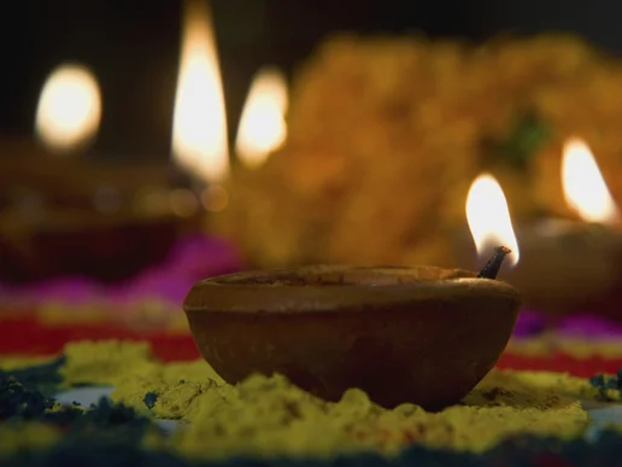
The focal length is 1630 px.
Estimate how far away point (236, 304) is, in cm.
32.1
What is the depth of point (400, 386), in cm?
32.1
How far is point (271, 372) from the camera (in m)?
0.323
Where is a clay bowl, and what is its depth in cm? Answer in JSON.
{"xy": [357, 328], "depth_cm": 31.4}
